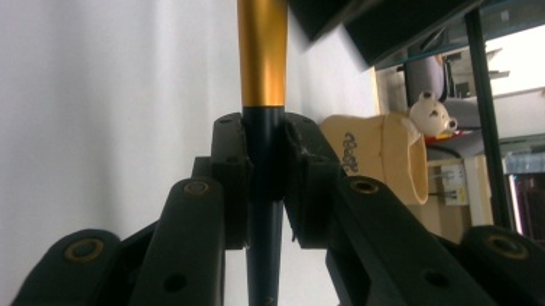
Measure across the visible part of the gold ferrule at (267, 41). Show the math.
True size: about 1.2 cm
Edges: (240, 41), (286, 41)
Size in the image = 286 - 240 = 46 px
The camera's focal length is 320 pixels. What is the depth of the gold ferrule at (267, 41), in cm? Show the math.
Distance from the camera = focal length * true size / size in the image = 320 * 1.2 / 46 = 8.3 cm
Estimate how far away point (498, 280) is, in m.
0.05
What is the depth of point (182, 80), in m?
0.17
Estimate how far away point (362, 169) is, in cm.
24.9
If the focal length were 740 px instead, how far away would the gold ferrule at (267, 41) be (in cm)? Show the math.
Distance from the camera = focal length * true size / size in the image = 740 * 1.2 / 46 = 19.3 cm
